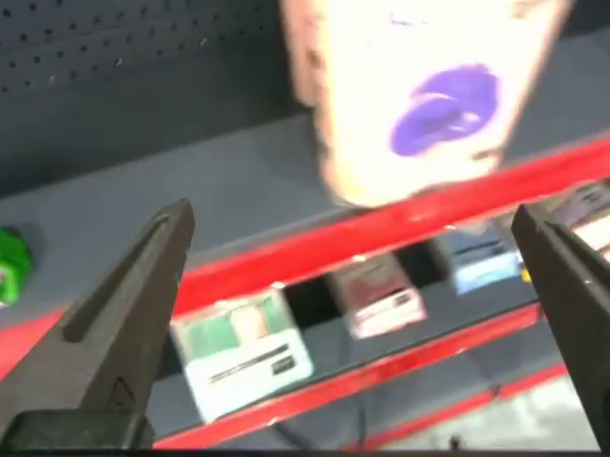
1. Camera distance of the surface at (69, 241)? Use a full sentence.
From the lens, the surface at (69, 241) is about 34.6 cm away.
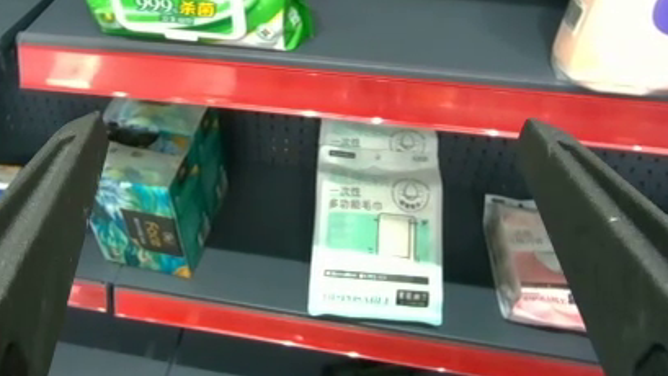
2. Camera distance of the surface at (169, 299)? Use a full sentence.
From the lens, the surface at (169, 299) is about 66.4 cm away.
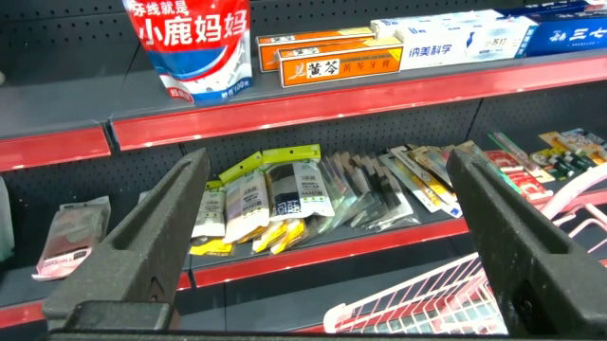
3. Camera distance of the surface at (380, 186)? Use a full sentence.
From the lens, the surface at (380, 186) is about 79.8 cm away.
